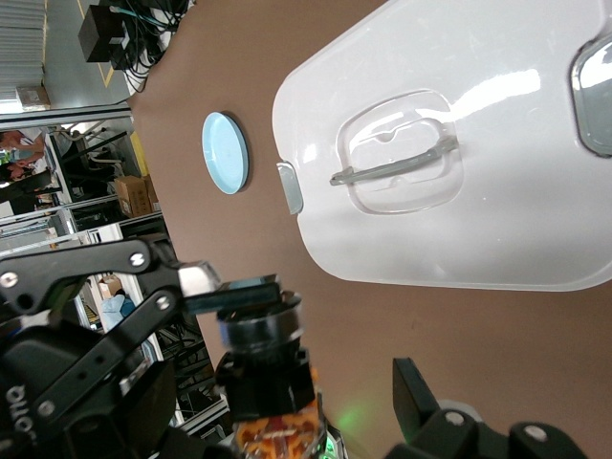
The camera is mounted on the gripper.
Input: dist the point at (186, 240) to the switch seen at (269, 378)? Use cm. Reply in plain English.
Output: The point at (186, 240) and the switch seen at (269, 378) sit about 114.7 cm from each other.
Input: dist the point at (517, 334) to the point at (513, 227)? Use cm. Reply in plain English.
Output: The point at (517, 334) and the point at (513, 227) sit about 24.0 cm from each other.
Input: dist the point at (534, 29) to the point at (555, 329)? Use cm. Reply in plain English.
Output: The point at (534, 29) and the point at (555, 329) sit about 32.7 cm from each other.
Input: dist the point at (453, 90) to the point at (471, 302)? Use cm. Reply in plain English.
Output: The point at (453, 90) and the point at (471, 302) sit about 30.5 cm from each other.
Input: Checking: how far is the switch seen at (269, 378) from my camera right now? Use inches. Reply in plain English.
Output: Measured from the camera, the switch seen at (269, 378) is 7.2 in away.
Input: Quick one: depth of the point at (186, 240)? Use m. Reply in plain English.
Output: The depth of the point at (186, 240) is 1.260 m.
